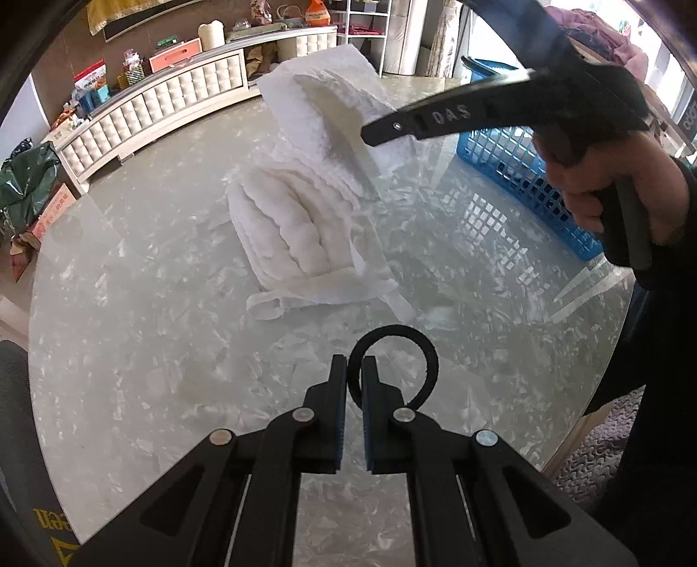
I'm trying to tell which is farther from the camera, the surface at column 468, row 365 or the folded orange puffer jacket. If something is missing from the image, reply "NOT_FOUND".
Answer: NOT_FOUND
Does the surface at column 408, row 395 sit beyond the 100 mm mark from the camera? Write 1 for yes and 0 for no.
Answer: 1
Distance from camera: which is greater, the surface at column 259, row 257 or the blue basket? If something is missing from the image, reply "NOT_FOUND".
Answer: blue basket
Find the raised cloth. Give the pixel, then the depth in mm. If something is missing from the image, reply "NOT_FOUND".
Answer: column 331, row 105, 141 mm
